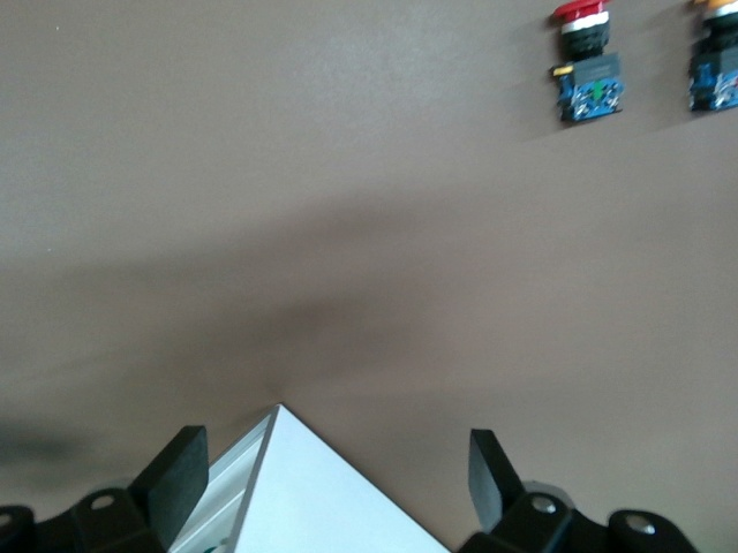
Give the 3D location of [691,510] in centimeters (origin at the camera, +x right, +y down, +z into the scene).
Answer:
(32.8, 23.9, 45.4)

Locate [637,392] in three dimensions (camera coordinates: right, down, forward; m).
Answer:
(0.247, 0.106, 0.412)

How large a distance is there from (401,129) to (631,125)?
0.178 metres

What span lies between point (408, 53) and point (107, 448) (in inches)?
17.26

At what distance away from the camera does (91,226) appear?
1.174 feet

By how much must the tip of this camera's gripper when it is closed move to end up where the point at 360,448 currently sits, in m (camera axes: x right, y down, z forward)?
(0.000, 0.103, 0.260)

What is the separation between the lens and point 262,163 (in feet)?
1.135

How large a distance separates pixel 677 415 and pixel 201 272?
1.496 feet

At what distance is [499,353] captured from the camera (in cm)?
39.7

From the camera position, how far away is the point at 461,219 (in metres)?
0.362

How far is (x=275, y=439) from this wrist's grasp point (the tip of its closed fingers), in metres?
0.216

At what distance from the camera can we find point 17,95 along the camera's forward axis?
32.8 cm

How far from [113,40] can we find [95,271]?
179 millimetres

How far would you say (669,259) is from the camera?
375 millimetres

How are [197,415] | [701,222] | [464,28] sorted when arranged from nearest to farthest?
[464,28], [701,222], [197,415]

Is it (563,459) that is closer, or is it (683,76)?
(683,76)

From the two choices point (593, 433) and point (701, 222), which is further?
point (593, 433)

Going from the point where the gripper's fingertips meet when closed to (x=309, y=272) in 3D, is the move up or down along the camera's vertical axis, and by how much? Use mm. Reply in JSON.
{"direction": "up", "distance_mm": 65}

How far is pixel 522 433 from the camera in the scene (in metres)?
0.422

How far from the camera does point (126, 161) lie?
34.4cm

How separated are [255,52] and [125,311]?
0.238 meters

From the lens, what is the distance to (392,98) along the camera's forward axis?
0.333m

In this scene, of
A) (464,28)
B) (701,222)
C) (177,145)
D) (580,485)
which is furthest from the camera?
(580,485)

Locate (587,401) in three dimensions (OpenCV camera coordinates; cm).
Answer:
(20.1, 11.5, 41.4)

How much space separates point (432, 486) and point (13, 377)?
401 millimetres

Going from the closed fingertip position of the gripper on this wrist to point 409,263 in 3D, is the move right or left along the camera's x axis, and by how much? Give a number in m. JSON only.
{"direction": "right", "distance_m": 0.042}

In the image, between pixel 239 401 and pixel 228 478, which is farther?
pixel 239 401
